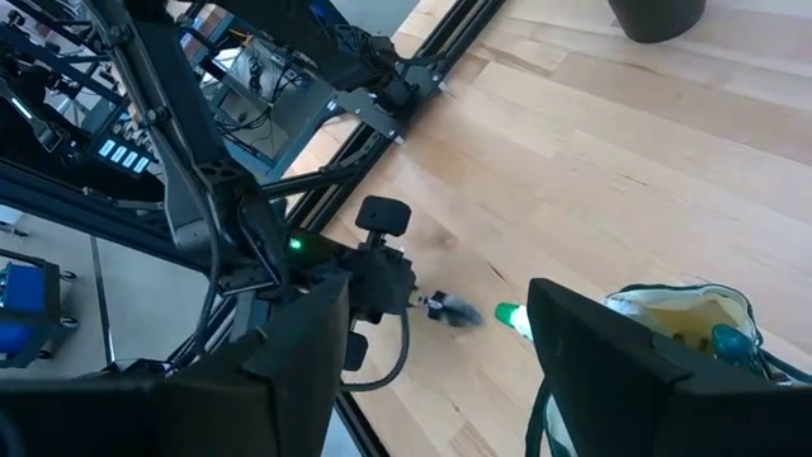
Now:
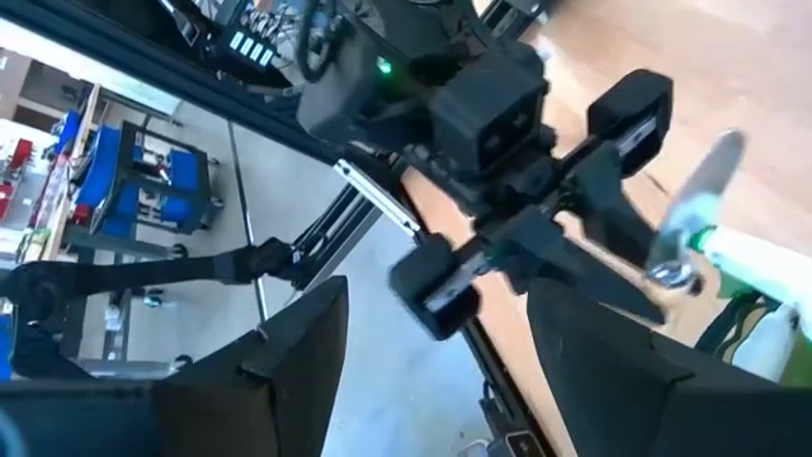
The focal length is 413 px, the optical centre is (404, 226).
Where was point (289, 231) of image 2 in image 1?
[160, 349]
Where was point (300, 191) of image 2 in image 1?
[176, 301]
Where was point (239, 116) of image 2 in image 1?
[104, 229]
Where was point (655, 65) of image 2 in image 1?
[485, 178]
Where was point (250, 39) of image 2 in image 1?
[123, 147]
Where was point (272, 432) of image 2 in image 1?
on the gripper
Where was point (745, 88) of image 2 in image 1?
[546, 196]
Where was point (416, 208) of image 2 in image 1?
hidden
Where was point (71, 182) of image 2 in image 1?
out of view
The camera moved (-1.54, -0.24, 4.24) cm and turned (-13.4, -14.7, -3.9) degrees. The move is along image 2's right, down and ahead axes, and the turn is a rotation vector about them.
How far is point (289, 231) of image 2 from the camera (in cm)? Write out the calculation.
Match in image 1: (160, 349)
Lens distortion: small
With the camera's turn undone = (160, 349) rotated by (13.4, 14.7, 3.9) degrees = (289, 230)
Disparity in y = 230 − 231 = -1 px, too small to triangulate
Depth by eye ≈ 274.3 cm
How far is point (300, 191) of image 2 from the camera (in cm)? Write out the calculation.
Match in image 1: (176, 301)
Lens distortion: small
With the camera's turn undone = (176, 301) rotated by (13.4, 14.7, 3.9) degrees = (300, 190)
Disparity in y = 190 − 191 = -1 px, too small to triangulate
Depth by eye ≈ 279.6 cm
